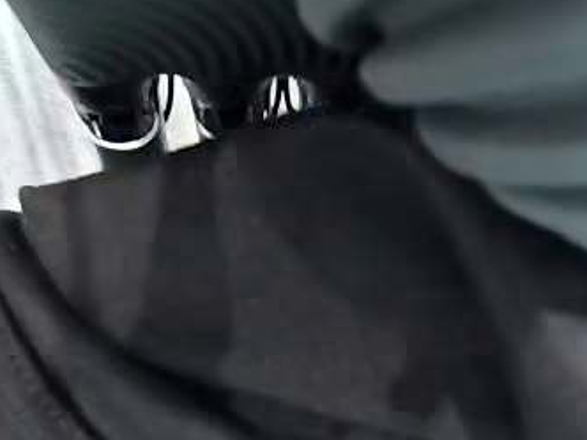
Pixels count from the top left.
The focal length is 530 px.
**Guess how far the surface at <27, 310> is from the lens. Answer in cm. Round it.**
8 cm

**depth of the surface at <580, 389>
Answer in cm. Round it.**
7 cm

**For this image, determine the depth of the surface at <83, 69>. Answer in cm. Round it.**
9 cm

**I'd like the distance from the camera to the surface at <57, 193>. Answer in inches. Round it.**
4 in

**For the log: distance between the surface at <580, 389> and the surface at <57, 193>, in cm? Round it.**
8 cm

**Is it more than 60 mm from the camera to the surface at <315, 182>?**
yep

